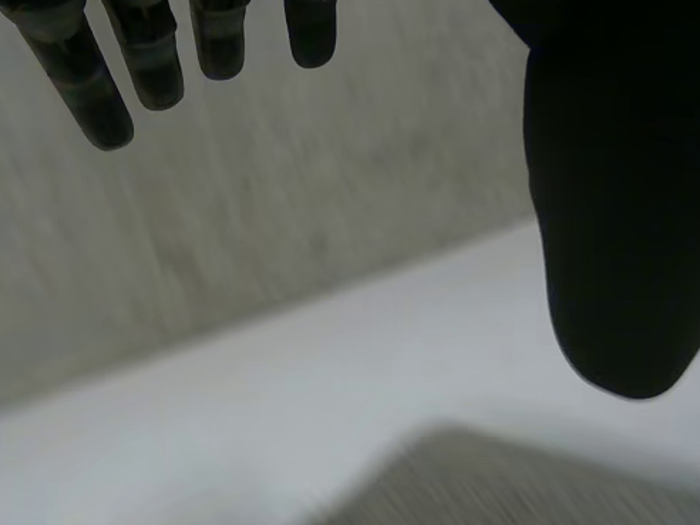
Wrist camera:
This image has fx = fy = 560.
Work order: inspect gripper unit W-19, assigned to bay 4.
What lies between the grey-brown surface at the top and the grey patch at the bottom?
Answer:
A plain white area.
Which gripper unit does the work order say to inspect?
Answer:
The work order says to inspect gripper unit W-19.
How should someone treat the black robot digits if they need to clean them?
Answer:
Switch the robot off first, then wipe them gently without bending or forcing them.
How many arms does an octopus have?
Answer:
An octopus has eight arms.
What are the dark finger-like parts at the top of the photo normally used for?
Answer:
They are normally used for gripping and holding things.
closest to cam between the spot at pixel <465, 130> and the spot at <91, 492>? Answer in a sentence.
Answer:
That's the spot at <91, 492>.
